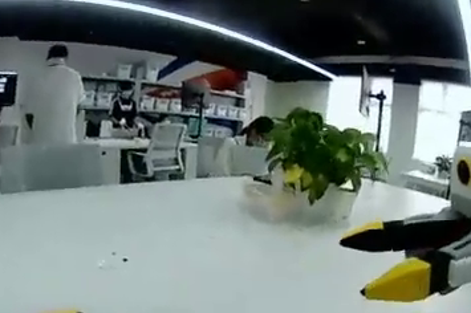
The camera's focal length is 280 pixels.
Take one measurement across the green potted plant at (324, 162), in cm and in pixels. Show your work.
True size ~ 29.5 cm
Endpoints: (271, 141), (361, 177)
Size in pixels = sqrt((361 - 271)**2 + (177 - 141)**2) = 97 px
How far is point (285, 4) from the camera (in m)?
3.327
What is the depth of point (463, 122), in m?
2.390
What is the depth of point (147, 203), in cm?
84.2
